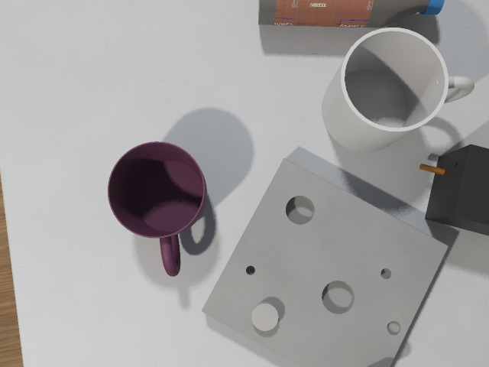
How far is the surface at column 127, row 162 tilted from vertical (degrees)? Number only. 2
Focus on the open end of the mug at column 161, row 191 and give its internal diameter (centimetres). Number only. 8
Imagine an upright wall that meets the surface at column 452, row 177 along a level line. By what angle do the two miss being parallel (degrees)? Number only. 0
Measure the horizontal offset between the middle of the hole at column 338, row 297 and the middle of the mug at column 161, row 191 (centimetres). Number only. 18
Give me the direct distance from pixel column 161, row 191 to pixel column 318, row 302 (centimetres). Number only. 18
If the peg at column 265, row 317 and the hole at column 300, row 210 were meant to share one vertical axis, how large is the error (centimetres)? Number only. 10
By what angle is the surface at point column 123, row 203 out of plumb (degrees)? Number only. 4
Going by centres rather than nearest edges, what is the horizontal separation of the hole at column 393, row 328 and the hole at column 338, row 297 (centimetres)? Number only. 5
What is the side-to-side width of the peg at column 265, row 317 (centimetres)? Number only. 2
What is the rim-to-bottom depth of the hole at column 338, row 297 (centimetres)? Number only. 1
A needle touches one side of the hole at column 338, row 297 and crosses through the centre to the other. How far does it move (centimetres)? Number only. 3
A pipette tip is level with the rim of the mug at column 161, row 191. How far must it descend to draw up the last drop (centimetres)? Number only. 7
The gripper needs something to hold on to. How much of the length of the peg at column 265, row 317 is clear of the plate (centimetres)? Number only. 1
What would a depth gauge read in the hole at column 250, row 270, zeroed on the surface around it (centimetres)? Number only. 1
